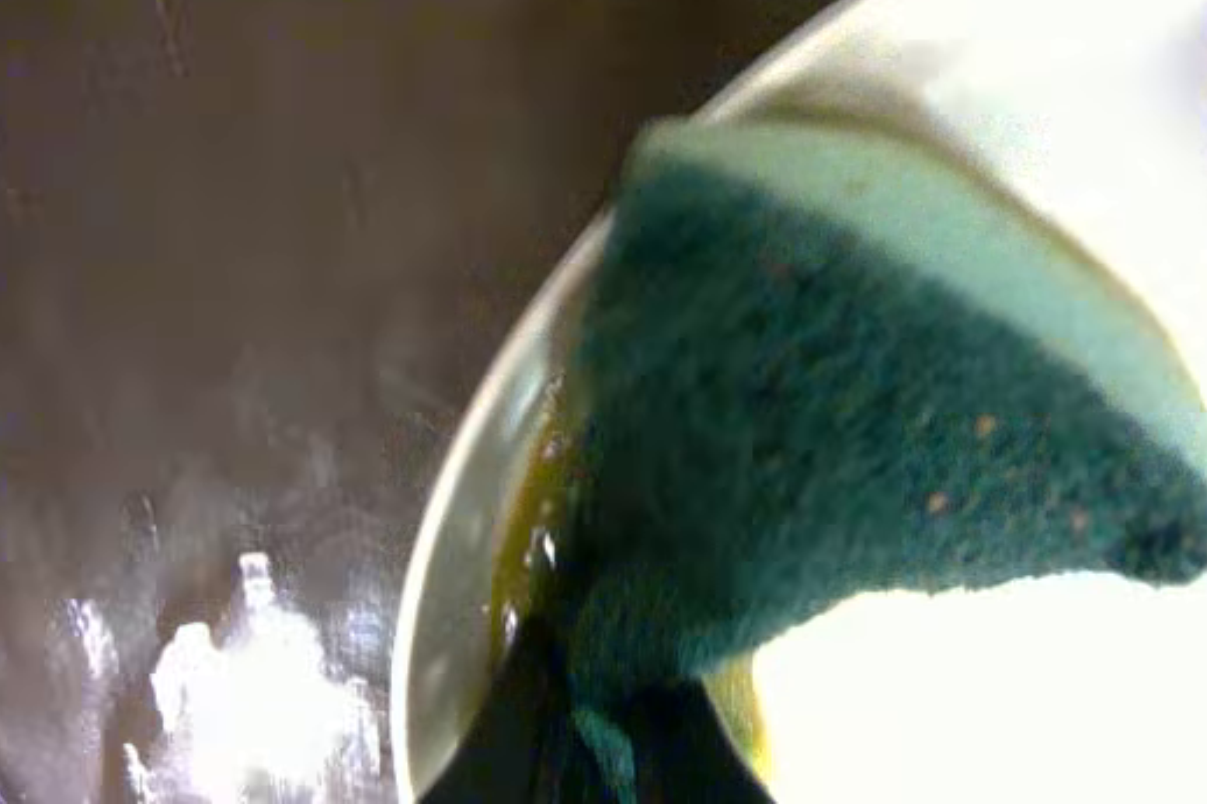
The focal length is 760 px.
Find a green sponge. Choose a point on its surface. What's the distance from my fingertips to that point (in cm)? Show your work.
Where the fingertips would meet: at (598, 654), depth ≈ 9.5 cm
Green sponge: at (895, 411), depth ≈ 8.2 cm
Forward = object depth - fingertip depth = 8.2 - 9.5 = -1.3 cm
Right of the fingertips ≈ 3.3 cm
Down from the fingertips ≈ -3.1 cm
Total distance = √(forward² + right² + down²) = √((-1.3)² + 3.3² + (-3.1)²) = 4.7 cm
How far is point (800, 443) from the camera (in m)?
0.081
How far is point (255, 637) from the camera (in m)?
0.106
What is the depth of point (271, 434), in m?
0.095
